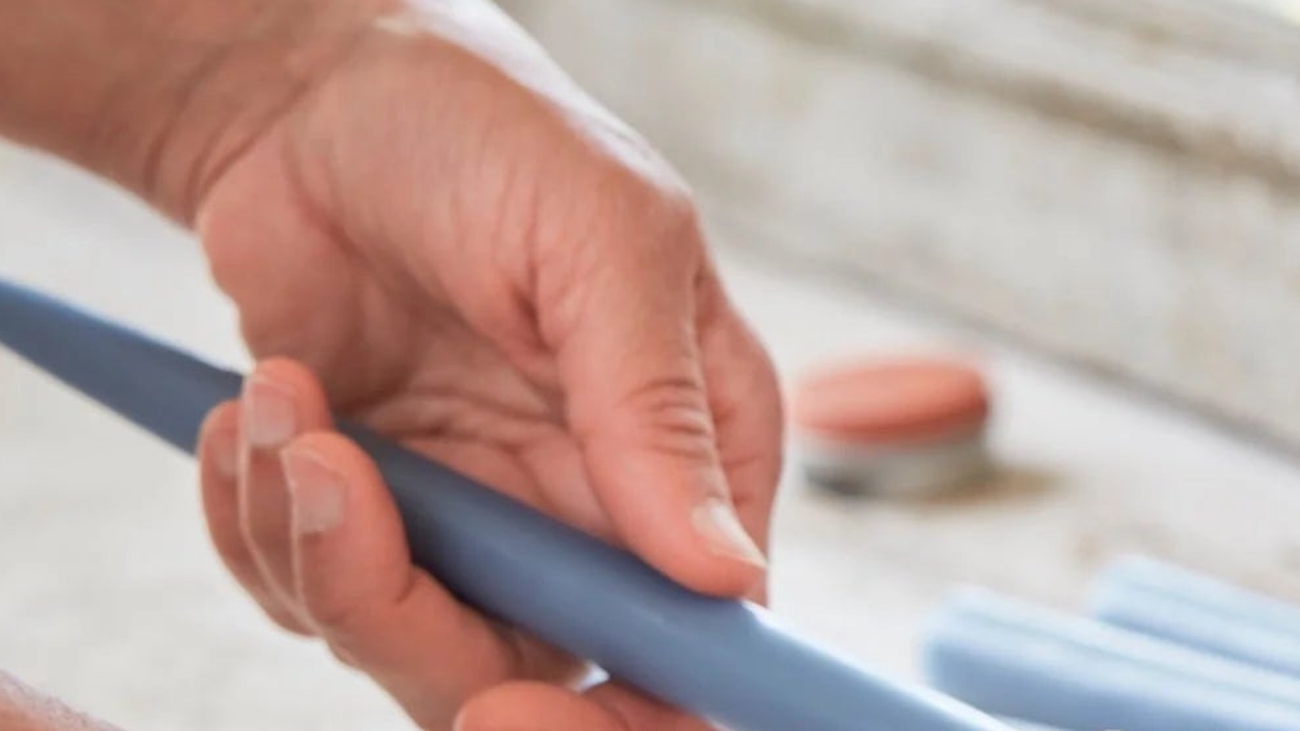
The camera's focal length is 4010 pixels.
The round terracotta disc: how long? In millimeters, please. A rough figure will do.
39
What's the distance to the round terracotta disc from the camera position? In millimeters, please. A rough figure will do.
797
